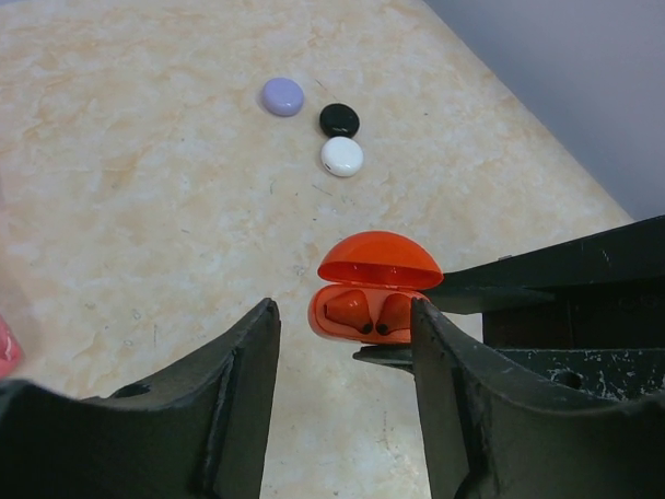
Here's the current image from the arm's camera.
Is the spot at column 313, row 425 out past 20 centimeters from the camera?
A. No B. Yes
B.
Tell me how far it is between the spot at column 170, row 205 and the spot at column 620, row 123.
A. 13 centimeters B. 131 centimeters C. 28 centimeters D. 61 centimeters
D.
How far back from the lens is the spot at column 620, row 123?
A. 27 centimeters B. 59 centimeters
B.
